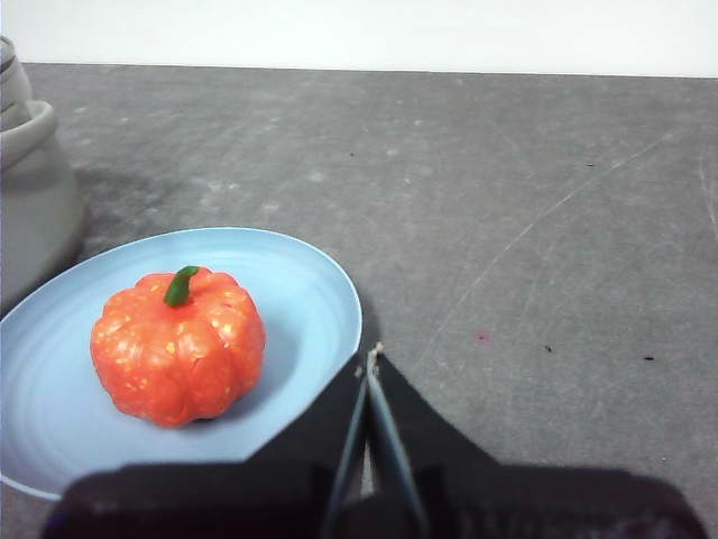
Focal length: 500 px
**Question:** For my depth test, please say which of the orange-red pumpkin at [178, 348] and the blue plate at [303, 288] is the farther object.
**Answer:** the blue plate

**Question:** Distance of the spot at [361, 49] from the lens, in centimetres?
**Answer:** approximately 73.2 centimetres

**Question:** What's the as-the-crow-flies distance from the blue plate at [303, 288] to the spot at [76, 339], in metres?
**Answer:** approximately 0.136 metres

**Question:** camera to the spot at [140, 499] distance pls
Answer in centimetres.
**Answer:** approximately 5.2 centimetres

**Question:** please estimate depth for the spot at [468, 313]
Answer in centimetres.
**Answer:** approximately 31.5 centimetres

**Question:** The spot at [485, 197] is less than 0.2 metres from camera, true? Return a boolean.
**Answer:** false

